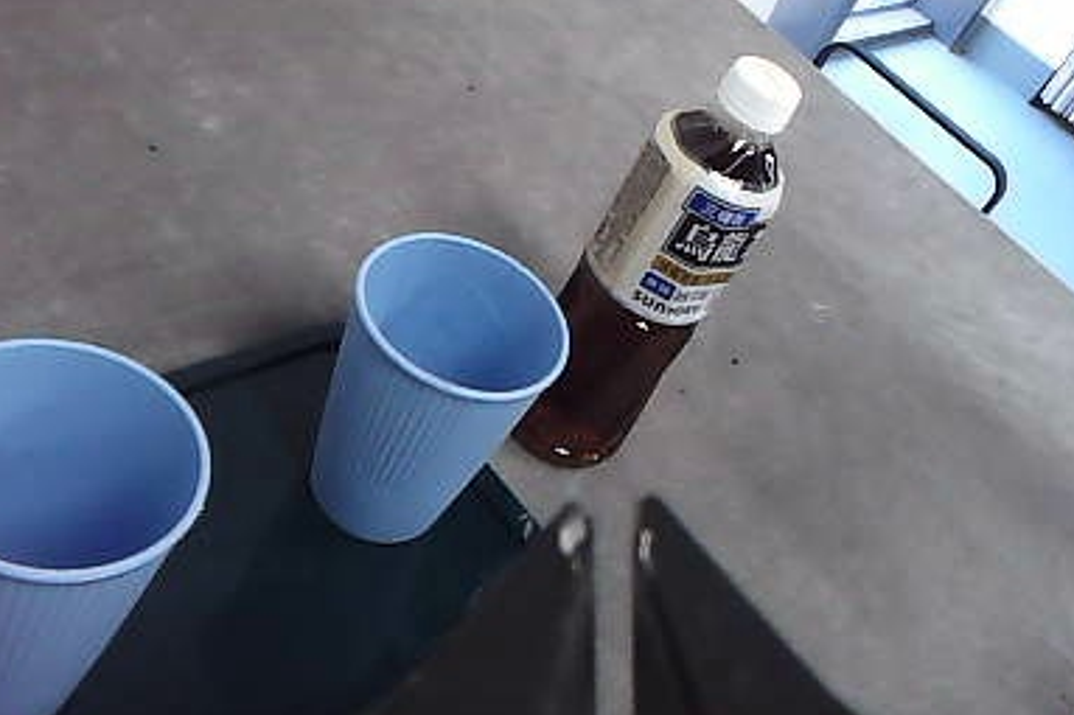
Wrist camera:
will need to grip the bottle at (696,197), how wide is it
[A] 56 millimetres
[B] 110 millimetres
A

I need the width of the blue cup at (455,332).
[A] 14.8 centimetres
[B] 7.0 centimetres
B

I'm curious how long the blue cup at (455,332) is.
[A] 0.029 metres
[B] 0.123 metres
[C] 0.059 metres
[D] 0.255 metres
B

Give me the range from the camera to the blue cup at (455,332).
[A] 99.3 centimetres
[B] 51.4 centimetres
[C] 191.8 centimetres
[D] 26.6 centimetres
B

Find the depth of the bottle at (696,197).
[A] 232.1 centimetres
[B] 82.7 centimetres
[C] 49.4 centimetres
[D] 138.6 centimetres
C

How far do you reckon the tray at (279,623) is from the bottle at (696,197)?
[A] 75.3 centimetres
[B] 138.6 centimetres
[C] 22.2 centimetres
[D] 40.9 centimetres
C

